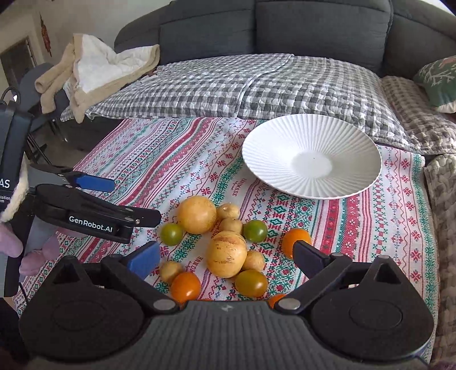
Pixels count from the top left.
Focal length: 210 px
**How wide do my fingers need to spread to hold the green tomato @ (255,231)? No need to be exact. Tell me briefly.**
Roughly 3 cm.

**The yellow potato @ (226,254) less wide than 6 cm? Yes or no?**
yes

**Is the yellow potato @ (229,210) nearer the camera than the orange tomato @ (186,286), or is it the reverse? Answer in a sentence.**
The orange tomato is nearer.

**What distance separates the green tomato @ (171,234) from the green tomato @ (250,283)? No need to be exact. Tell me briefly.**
Roughly 11 cm.

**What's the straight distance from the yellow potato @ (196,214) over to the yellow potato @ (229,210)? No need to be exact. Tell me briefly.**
Approximately 4 cm.

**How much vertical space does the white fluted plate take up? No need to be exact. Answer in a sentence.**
It stands 3 cm high.

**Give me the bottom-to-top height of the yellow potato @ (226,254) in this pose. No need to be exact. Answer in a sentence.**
It stands 4 cm high.

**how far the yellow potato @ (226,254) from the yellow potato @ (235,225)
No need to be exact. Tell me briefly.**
Roughly 5 cm in a straight line.

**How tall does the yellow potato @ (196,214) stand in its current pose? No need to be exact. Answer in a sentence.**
It stands 3 cm high.

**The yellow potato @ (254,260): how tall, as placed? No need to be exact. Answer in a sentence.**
It stands 2 cm high.

